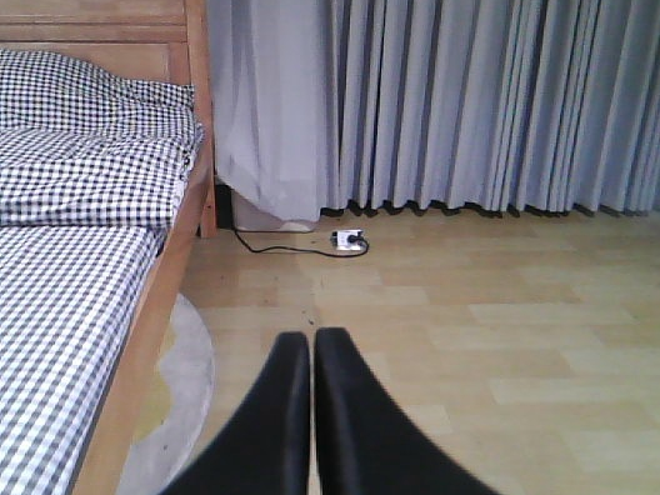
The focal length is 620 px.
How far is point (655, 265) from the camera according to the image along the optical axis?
2294 millimetres

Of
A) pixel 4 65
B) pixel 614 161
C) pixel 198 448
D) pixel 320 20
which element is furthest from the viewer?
pixel 614 161

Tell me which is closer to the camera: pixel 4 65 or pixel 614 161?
pixel 4 65

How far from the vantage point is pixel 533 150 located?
2.533 meters

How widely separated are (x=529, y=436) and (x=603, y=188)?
1.530 m

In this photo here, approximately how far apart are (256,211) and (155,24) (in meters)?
0.772

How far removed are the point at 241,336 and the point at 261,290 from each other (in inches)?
10.55

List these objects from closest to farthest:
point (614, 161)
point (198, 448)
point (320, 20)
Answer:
point (198, 448)
point (320, 20)
point (614, 161)

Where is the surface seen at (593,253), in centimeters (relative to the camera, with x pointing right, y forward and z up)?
(98.5, 238.0, -1.9)

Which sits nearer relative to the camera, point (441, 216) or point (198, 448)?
point (198, 448)

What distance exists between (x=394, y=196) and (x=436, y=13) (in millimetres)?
738

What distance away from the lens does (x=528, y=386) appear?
5.385ft

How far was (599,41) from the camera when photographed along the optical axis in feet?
7.840

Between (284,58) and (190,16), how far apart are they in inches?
14.38

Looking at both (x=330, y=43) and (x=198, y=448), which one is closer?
(x=198, y=448)

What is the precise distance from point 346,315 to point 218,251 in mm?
612

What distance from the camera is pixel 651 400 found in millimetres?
1615

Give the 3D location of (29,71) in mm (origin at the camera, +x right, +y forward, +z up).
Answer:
(-929, 1871, 544)

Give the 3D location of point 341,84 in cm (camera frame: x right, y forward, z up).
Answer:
(4.7, 238.1, 63.4)

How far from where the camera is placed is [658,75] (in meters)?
2.466

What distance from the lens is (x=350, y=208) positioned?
8.825 ft

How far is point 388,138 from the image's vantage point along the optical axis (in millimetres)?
2486

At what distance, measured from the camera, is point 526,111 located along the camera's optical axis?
248.5cm
